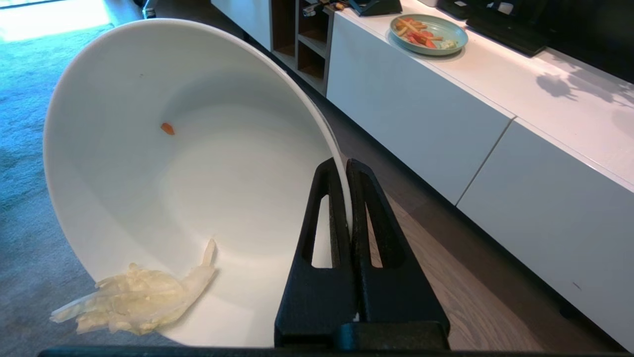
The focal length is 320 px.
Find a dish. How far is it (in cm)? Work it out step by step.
Location: (426, 33)
Opposite edges: (390, 27), (466, 42)
Apparent size = √((466 − 390)² + (42 − 27)²) = 77 px
Actual size ≈ 19.4 cm
Depth = focal length × actual size / apparent size = 320 × 19.4 / 77 = 80.6 cm
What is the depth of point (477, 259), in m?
0.892
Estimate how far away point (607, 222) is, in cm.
57.7
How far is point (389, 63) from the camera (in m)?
0.829
